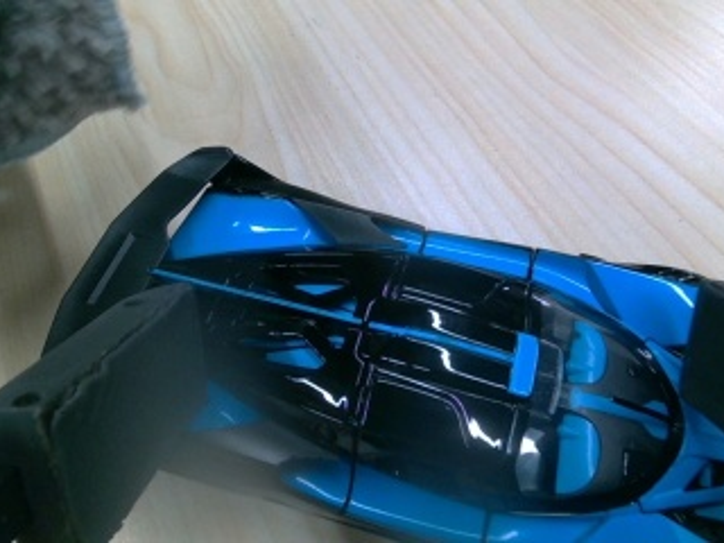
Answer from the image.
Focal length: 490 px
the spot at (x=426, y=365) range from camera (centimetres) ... 8.6
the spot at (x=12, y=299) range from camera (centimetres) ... 14.4
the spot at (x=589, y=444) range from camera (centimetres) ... 8.6
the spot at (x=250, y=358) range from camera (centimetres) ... 9.5
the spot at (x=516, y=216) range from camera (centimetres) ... 14.0
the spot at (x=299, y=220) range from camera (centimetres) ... 11.1
